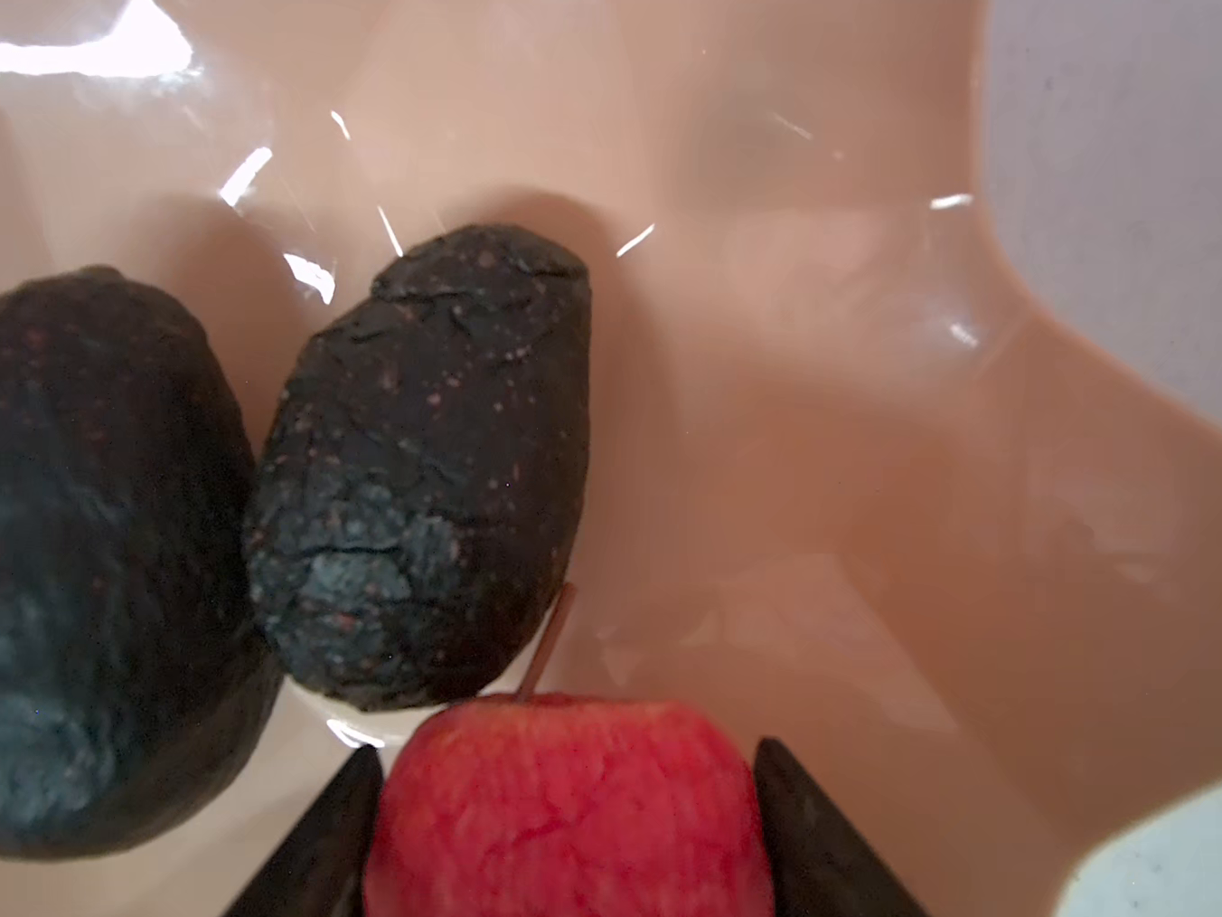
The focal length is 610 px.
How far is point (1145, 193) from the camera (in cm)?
13.6
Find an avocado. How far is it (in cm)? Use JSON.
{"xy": [64, 666], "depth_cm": 9.2}
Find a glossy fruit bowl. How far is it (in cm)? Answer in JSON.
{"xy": [258, 104], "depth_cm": 11.3}
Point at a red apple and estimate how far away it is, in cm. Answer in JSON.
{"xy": [570, 846], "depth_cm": 7.1}
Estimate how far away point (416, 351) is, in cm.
10.1
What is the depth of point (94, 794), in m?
0.096
